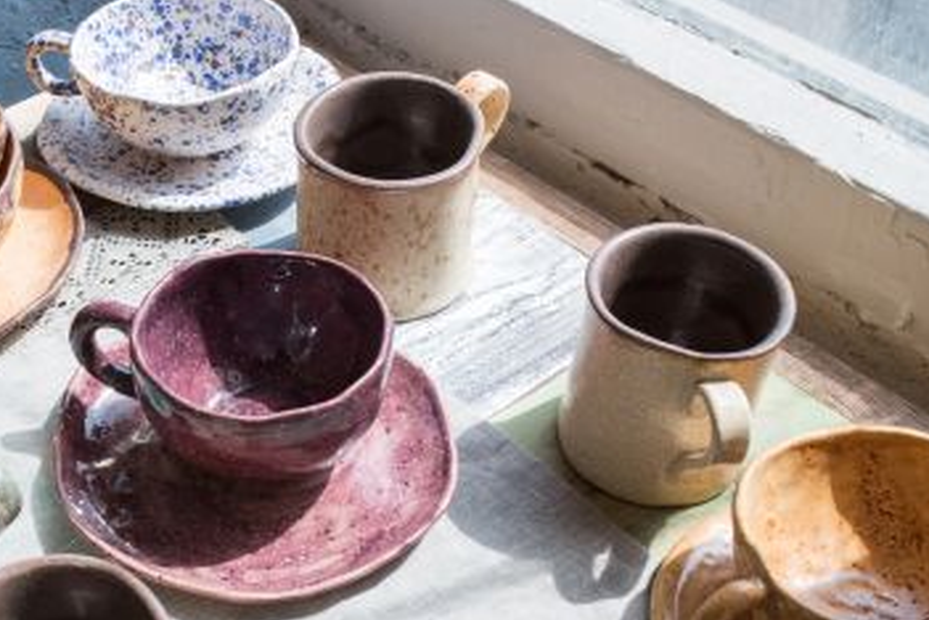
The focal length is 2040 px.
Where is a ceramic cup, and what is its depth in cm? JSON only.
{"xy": [250, 361], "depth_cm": 85.7}
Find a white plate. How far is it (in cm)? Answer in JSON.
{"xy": [181, 176], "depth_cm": 97.4}
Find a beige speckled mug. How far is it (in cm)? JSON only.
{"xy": [673, 361], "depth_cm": 76.9}
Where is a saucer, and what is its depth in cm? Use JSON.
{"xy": [260, 515], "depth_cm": 80.7}
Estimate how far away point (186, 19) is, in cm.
102.9
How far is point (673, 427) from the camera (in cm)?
78.8
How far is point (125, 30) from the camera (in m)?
1.02
